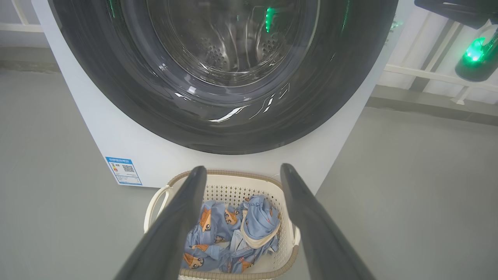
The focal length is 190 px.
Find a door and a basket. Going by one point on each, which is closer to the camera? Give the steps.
Door: pixel (233, 128), depth ≈ 36.3 cm
Basket: pixel (233, 187), depth ≈ 49.7 cm
Compare the depths: 36.3 < 49.7
Answer: door
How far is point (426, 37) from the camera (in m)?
1.020
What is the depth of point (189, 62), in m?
0.400
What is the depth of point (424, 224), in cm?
54.0
